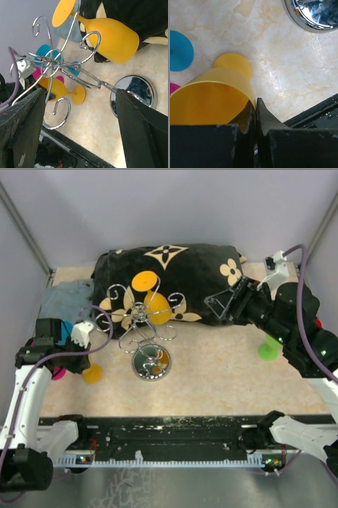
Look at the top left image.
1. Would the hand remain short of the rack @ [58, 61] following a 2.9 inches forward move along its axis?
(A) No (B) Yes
(B) Yes
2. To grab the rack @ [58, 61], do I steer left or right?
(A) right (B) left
(B) left
